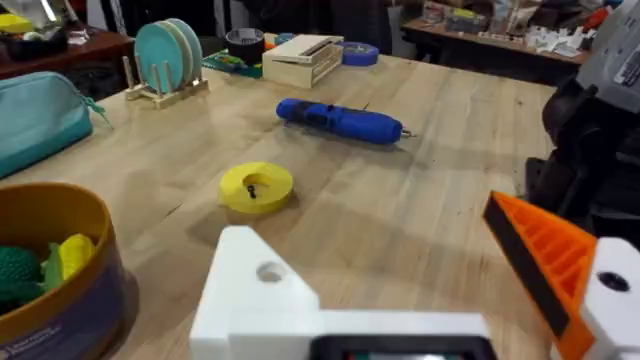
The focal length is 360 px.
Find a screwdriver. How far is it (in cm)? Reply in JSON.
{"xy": [370, 126], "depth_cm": 54.7}
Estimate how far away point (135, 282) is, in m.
0.338
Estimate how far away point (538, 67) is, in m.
1.608
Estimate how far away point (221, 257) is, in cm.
13.4
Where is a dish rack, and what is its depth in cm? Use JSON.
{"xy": [163, 99], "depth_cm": 63.2}
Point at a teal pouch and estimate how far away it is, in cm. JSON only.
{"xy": [45, 123], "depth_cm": 48.6}
